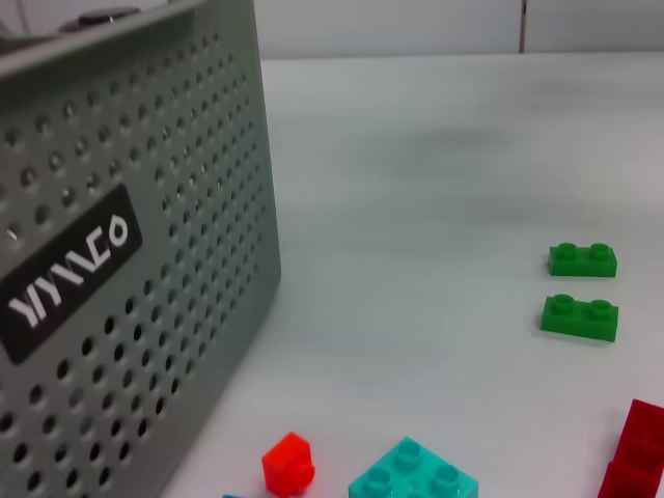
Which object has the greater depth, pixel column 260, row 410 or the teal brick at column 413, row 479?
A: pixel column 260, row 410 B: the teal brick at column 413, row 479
A
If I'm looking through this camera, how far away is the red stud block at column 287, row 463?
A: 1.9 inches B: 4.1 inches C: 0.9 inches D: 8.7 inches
D
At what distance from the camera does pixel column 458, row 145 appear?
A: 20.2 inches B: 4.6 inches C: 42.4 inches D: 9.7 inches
A
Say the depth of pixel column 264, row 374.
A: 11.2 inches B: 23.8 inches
A
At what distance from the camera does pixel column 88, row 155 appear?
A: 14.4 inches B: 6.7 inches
B
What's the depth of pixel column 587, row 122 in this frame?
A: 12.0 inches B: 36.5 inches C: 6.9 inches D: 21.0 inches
D
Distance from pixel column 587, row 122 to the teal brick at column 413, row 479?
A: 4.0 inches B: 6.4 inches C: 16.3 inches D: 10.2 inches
C
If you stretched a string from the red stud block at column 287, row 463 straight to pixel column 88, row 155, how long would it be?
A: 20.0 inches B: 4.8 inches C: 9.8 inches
B
